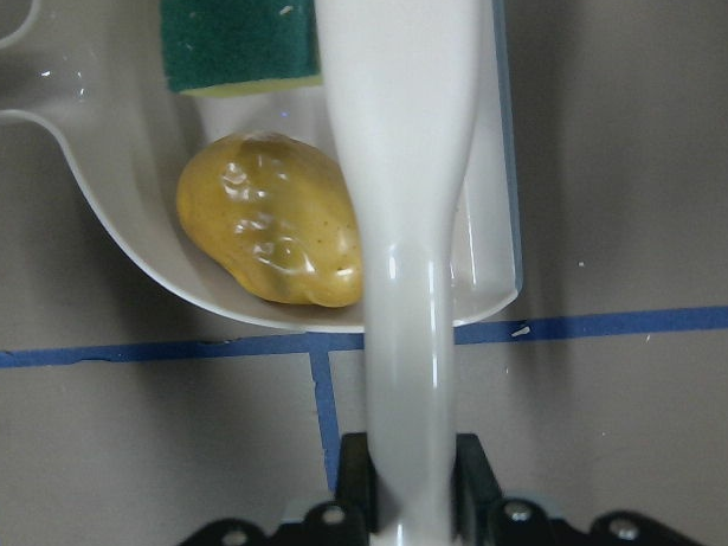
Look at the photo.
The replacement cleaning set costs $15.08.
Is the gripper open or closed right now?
Closed around a white object
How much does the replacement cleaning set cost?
The replacement cleaning set costs $15.08.
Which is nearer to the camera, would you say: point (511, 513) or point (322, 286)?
Point (511, 513).
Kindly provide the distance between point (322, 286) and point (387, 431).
About 9.7 cm, straight-line.
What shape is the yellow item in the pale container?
It is a lumpy, rounded oval, a bit like a potato.
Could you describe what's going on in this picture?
A black gripper holds a long, smooth white object that stretches up through the middle of the view. Behind it, a pale scoop-like container holds a yellow, lumpy item and a green and yellow sponge. The container is on a grayish surface marked with strips of blue tape.
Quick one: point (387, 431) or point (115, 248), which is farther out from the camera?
point (115, 248)
